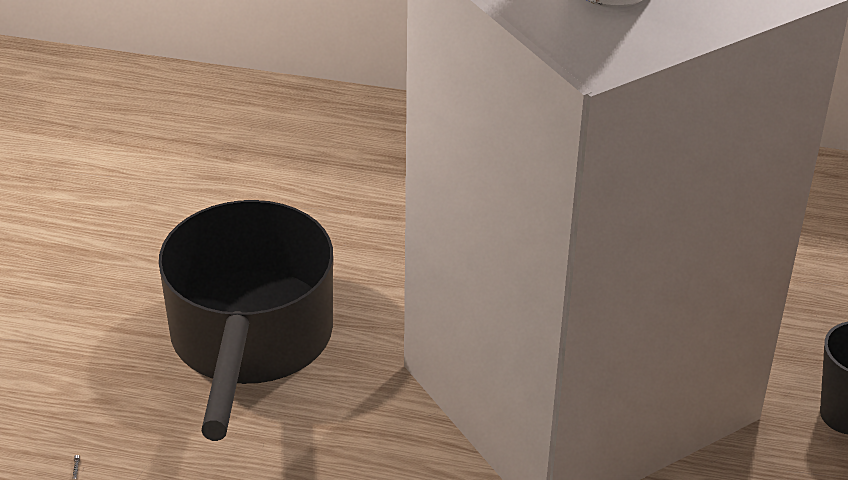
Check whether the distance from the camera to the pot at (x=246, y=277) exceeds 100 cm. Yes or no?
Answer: Yes.
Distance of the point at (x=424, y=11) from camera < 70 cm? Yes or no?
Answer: No.
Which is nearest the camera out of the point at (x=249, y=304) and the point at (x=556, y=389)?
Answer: The point at (x=556, y=389).
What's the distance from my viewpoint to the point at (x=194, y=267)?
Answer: Around 166 cm.
